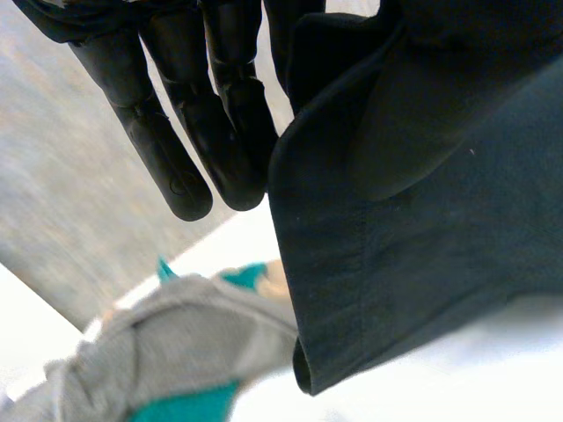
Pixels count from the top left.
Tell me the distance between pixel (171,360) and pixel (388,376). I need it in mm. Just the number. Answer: 230
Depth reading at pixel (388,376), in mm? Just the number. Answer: 302
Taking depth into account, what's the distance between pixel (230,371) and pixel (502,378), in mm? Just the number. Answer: 248
